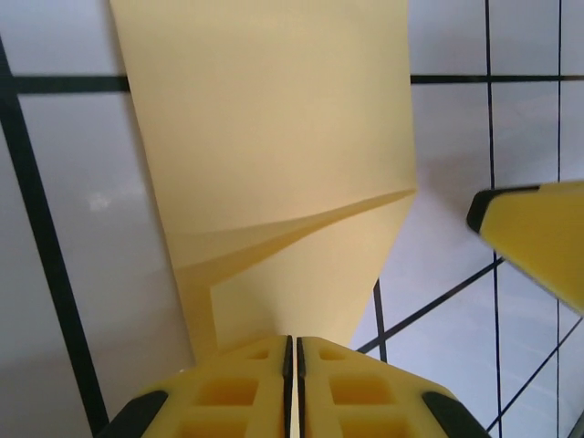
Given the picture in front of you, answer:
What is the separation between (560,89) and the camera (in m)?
0.243

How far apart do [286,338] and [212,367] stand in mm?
21

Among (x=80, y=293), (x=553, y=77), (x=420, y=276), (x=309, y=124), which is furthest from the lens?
(x=553, y=77)

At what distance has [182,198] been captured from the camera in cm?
9.2

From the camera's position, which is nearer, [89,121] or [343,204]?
[89,121]

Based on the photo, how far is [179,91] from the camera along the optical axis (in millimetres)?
89

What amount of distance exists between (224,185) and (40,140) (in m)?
0.042

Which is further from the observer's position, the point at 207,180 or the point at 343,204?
the point at 343,204

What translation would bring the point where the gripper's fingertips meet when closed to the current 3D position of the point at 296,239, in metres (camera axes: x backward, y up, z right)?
(-0.018, 0.029, 0.000)

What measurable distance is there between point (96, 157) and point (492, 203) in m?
0.121

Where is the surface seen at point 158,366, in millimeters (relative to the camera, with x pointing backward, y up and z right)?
(-92, -37, -34)

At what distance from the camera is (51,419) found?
0.079m

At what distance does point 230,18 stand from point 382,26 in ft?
0.211

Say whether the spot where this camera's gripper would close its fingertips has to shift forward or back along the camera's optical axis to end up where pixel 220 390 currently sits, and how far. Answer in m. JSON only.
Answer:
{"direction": "back", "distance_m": 0.023}

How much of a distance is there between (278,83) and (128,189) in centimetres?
5.2

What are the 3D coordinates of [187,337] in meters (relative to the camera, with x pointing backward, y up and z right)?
(-0.096, -0.031, -0.028)

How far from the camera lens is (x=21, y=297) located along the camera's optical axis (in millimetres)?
74

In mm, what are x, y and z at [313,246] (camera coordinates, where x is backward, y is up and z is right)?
(-115, -8, 7)

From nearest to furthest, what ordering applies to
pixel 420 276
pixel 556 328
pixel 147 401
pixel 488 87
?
pixel 147 401, pixel 420 276, pixel 488 87, pixel 556 328

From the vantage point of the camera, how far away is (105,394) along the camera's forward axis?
85 mm

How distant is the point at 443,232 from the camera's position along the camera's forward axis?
0.167 metres

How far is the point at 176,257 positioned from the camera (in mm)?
93

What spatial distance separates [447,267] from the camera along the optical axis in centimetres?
17.3

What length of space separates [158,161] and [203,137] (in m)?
0.013

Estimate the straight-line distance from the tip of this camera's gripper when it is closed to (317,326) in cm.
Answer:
2.6

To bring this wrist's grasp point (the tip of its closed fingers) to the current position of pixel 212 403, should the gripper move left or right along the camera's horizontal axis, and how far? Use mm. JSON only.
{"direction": "left", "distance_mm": 17}
